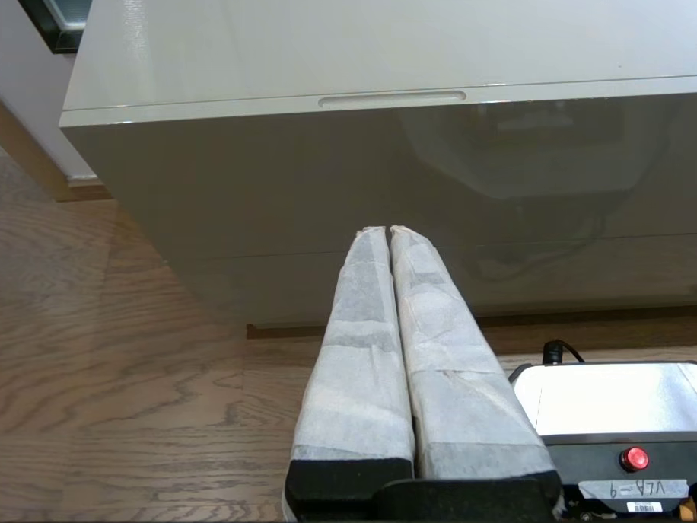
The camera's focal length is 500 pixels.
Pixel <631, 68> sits 42.7 centimeters from the camera.
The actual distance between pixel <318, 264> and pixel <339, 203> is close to 15.0 centimeters.
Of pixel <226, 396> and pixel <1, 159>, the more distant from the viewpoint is pixel <1, 159>.
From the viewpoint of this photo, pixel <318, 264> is 67.0 centimeters away.
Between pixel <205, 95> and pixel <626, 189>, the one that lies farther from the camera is pixel <626, 189>.
